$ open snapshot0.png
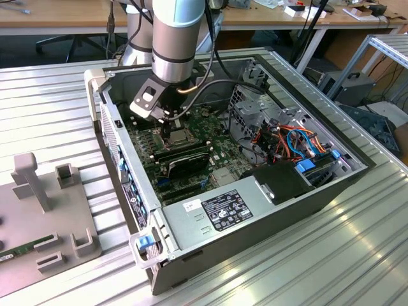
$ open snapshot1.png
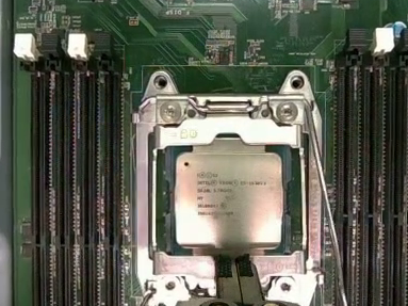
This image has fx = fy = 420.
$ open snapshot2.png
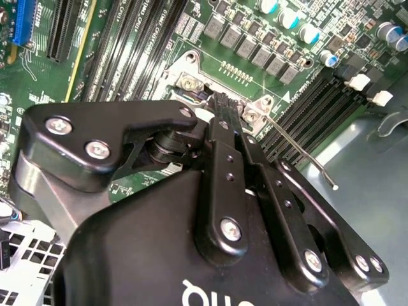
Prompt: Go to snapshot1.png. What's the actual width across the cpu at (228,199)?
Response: 4.3 cm

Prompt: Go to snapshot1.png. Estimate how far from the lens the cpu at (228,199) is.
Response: 16.8 cm

